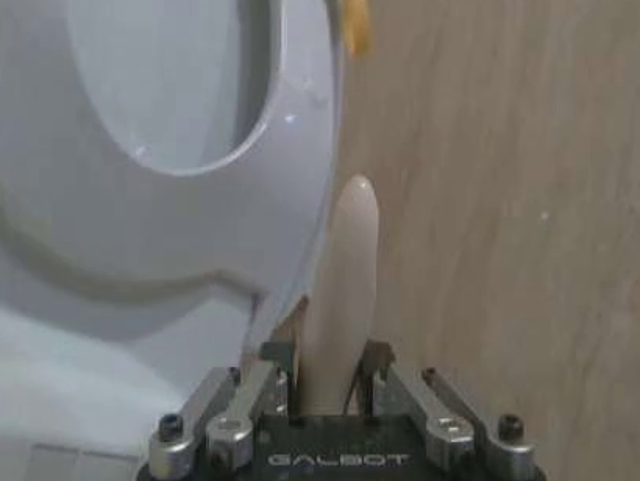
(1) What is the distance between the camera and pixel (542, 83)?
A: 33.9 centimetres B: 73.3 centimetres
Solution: B
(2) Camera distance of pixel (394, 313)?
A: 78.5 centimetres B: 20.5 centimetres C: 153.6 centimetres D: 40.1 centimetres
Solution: A
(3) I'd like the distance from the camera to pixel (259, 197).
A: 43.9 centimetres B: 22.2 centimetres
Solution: A
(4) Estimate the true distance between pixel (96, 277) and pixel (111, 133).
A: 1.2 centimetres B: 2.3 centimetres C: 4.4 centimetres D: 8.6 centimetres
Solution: D
